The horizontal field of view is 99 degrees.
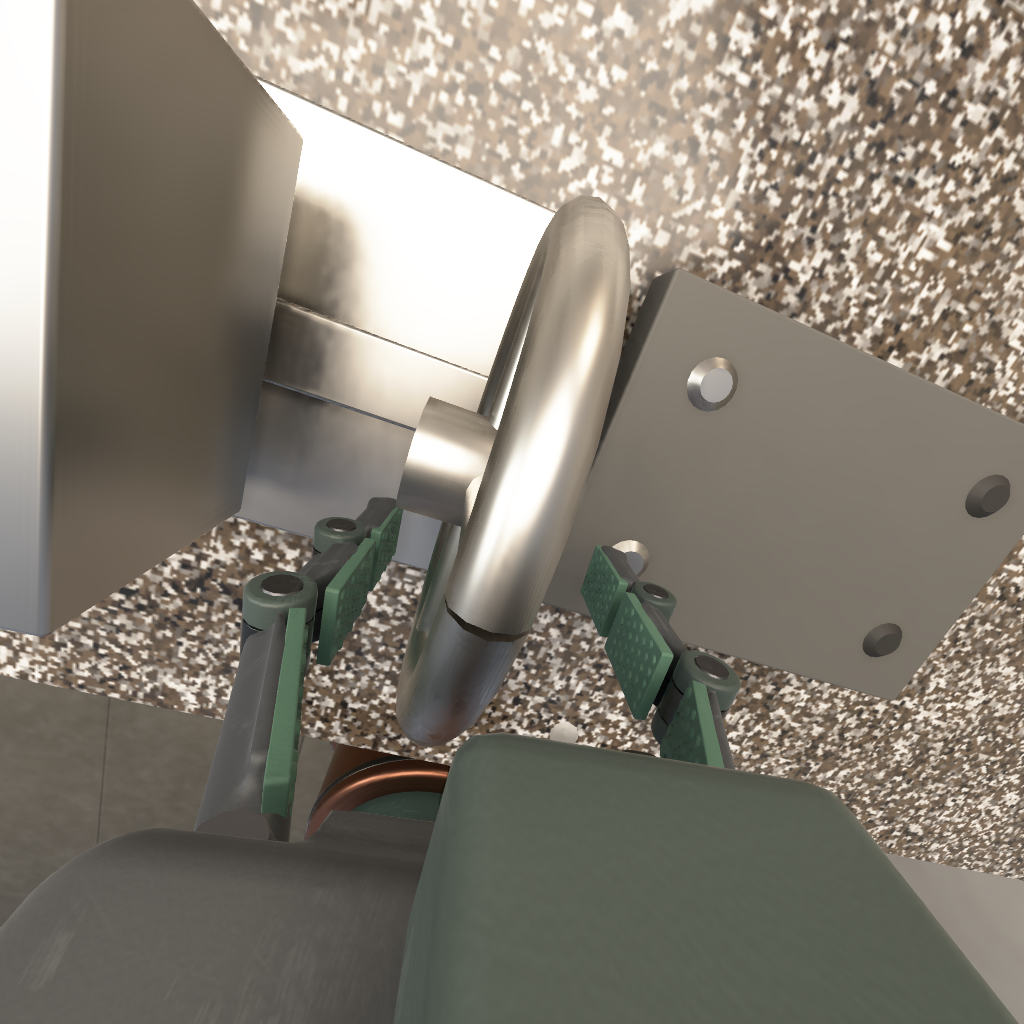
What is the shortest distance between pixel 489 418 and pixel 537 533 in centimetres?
5.3

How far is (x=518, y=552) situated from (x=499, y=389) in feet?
0.18

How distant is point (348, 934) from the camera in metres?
0.04

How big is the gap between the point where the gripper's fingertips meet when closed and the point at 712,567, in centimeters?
14.2

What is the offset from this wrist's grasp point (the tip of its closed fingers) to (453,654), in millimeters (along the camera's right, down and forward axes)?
(-1, -5, -119)

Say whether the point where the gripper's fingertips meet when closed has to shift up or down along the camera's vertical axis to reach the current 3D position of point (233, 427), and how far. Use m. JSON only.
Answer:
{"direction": "up", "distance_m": 0.052}

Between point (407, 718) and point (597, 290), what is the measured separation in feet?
0.21

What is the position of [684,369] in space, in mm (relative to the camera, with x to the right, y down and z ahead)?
(83, -68, 208)

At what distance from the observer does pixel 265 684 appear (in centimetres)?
7.8

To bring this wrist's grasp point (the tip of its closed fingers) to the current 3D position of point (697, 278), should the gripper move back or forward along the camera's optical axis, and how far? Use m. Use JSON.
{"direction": "forward", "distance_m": 0.024}

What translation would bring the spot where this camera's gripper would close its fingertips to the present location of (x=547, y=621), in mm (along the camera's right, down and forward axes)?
(31, 56, 139)

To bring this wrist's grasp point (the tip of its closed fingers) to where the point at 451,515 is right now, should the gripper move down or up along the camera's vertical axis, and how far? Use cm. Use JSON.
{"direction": "up", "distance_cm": 2.1}

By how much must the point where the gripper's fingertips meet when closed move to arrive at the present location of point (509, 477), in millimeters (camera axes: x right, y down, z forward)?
(6, -26, -124)

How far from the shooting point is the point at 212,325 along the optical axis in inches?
4.99

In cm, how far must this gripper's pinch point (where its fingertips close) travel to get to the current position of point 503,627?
12.2

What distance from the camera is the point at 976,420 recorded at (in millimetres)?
227

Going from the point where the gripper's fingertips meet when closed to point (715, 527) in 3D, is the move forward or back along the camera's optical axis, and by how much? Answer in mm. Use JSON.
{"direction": "forward", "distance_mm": 67}

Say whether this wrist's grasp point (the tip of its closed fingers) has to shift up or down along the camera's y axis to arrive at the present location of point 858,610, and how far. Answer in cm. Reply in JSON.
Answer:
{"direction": "down", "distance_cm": 3.8}

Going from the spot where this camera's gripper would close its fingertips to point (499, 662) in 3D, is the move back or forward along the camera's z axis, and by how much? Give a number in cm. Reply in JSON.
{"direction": "back", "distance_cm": 11.8}

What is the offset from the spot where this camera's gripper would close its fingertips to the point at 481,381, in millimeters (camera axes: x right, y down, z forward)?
(-8, -81, 25)
